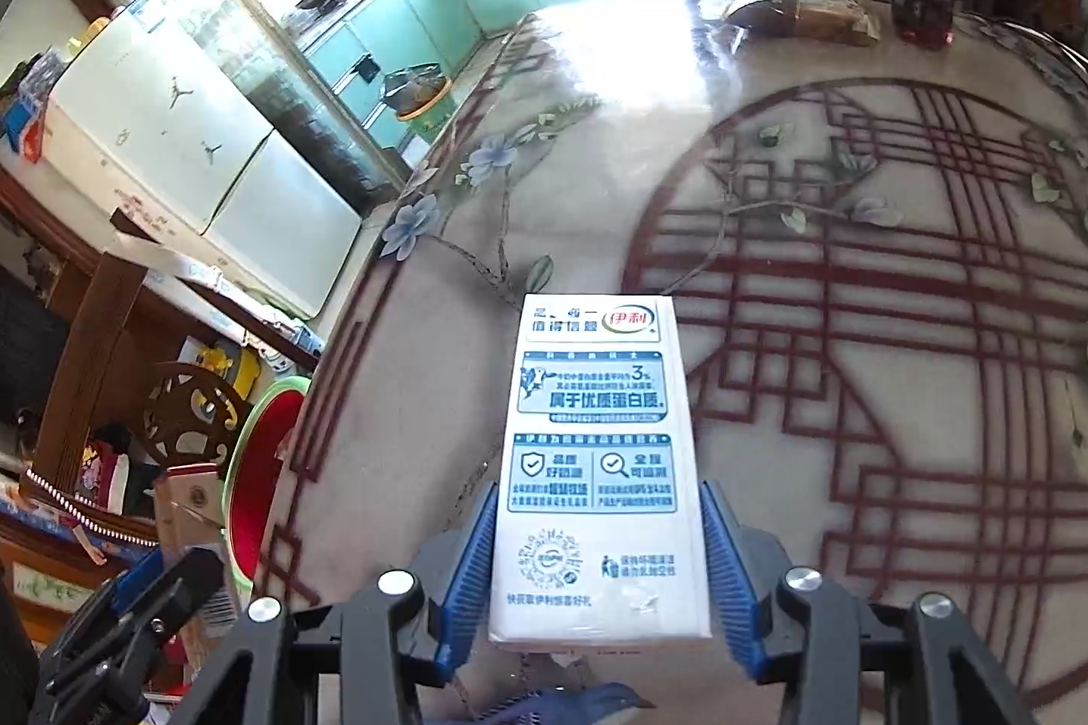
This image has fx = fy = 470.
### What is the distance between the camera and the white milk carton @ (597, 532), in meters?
0.107 meters.

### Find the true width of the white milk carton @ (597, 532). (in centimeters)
5.0 centimeters.

